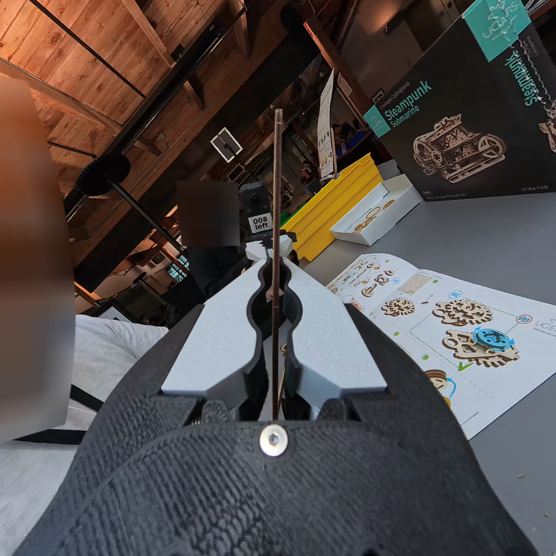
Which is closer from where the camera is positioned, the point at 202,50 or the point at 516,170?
the point at 516,170

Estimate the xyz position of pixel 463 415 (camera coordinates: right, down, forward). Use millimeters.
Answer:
(111, 83, 140)

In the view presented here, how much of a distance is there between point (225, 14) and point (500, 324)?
207.94 inches

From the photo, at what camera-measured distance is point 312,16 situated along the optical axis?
4.093 meters

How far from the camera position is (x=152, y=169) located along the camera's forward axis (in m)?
4.737

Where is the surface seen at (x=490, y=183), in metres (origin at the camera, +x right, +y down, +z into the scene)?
(0.239, -0.106, 0.262)

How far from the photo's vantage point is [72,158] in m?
3.512

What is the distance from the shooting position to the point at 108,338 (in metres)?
0.416

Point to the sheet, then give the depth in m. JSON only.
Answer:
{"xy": [277, 180], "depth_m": 0.118}

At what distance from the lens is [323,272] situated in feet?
1.614

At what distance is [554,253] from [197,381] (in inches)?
10.09

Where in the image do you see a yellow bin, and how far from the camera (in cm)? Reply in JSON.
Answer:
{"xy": [331, 207], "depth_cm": 57.3}

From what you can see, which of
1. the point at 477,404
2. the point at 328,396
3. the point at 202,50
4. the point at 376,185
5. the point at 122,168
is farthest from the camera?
the point at 202,50

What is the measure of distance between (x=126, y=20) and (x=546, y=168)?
410.8cm

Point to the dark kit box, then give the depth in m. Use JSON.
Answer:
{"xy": [466, 135], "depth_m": 0.242}

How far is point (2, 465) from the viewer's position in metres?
0.231

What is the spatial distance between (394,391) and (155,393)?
6.5 cm

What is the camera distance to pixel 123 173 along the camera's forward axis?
1843mm

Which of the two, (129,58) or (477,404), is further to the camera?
(129,58)

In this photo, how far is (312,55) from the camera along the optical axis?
14.493ft
